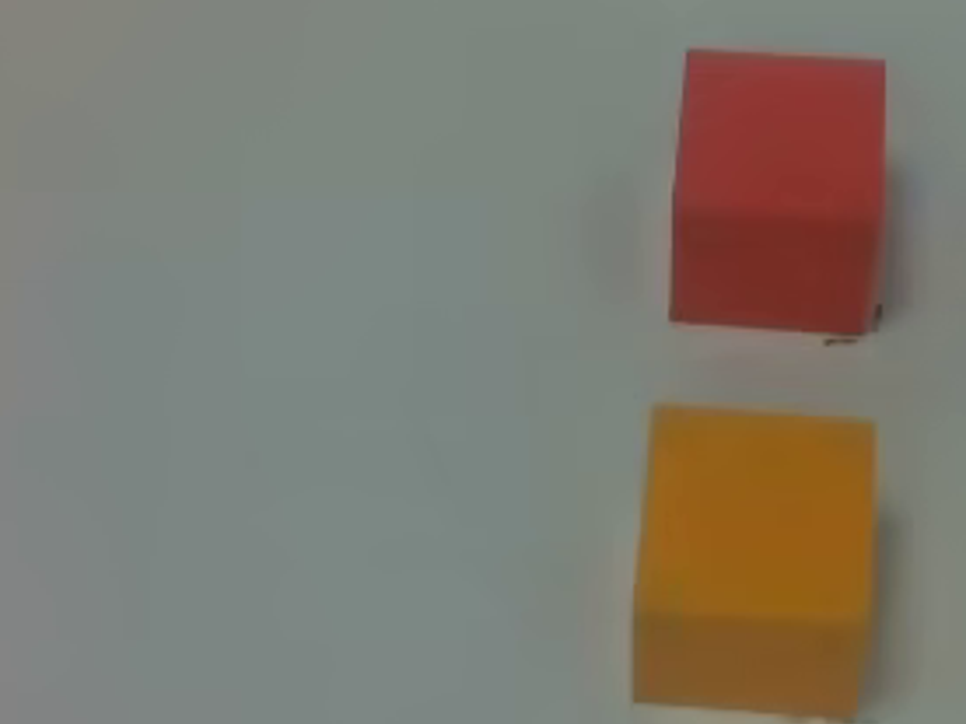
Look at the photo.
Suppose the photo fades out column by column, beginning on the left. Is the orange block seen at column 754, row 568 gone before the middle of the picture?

no

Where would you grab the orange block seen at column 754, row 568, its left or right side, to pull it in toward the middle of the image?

left

